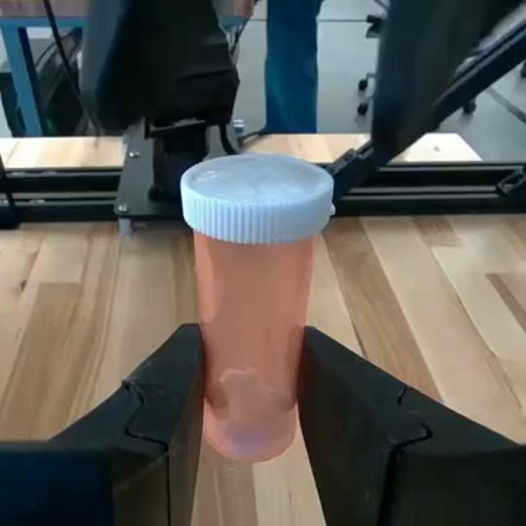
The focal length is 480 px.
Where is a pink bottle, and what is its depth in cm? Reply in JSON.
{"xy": [254, 196], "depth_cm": 7.8}
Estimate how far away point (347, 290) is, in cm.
38.7
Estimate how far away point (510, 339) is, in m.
0.346
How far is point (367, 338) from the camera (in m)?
0.348
